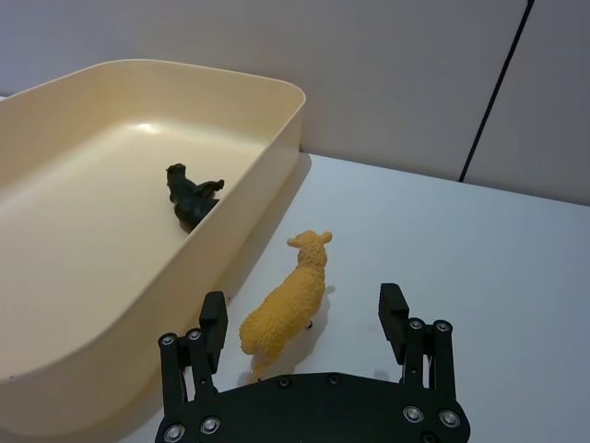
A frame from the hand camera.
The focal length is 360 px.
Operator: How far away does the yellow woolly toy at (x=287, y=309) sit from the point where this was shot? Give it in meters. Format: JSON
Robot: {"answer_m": 0.21}
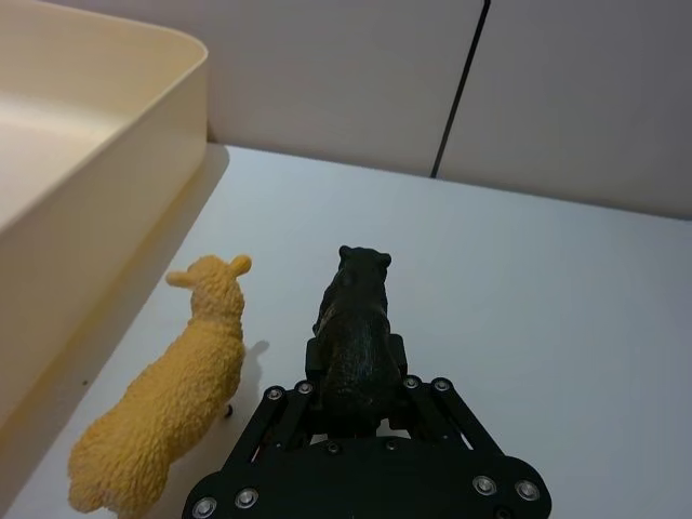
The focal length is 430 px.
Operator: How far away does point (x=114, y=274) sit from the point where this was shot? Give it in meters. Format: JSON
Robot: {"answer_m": 0.21}
